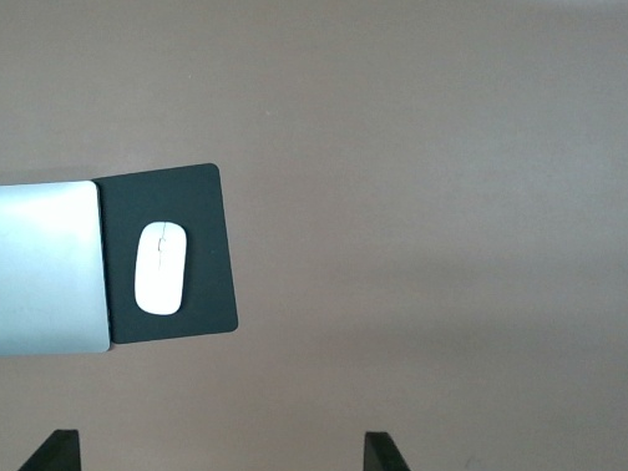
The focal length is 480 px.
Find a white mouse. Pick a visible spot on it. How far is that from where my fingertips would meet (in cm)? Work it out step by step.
Where the fingertips would meet: at (221, 457), depth ≈ 16.4 cm
White mouse: at (163, 238), depth ≈ 58.2 cm
Ahead = object depth − fingertip depth = 58.2 − 16.4 = 41.8 cm
Right of the fingertips ≈ -9.6 cm
Down from the fingertips ≈ -10.5 cm
Total distance = √(ahead² + right² + down²) = √(41.8² + (-9.6)² + (-10.5)²) = 44.2 cm
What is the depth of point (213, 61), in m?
0.573
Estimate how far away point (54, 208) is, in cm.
58.5
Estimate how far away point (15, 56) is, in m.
0.579
